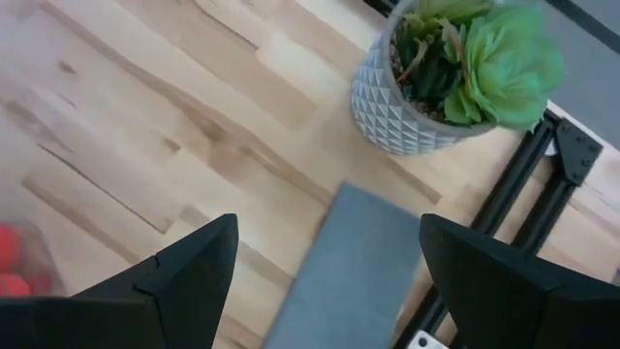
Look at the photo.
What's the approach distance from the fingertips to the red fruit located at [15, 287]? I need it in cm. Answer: 13.9 centimetres
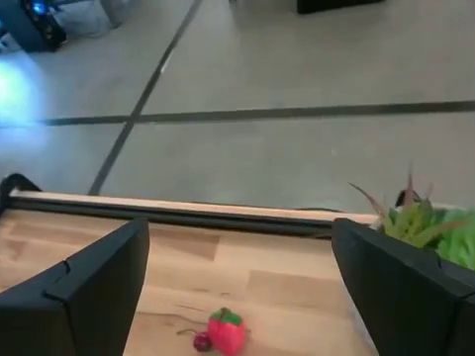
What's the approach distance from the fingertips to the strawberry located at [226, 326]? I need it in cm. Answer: 18.1 centimetres
